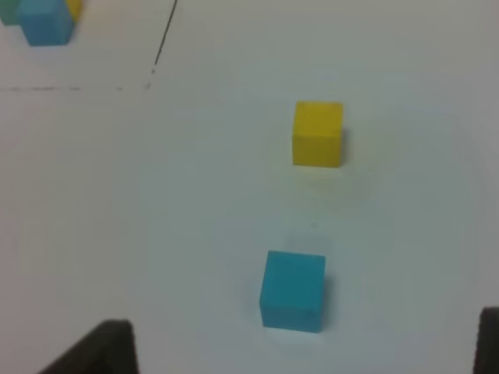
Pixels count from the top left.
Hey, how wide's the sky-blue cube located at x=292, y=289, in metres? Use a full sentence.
For the sky-blue cube located at x=292, y=289, the width is 0.04 m.
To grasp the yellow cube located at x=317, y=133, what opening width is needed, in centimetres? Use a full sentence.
The real-world width of the yellow cube located at x=317, y=133 is close to 4 cm.
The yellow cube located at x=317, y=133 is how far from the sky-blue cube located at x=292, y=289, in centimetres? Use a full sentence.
Between the sky-blue cube located at x=292, y=289 and the yellow cube located at x=317, y=133, the distance is 15 cm.
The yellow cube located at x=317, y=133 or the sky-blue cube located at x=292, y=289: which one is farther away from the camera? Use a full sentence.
Between the yellow cube located at x=317, y=133 and the sky-blue cube located at x=292, y=289, the object deeper in the scene is the yellow cube.
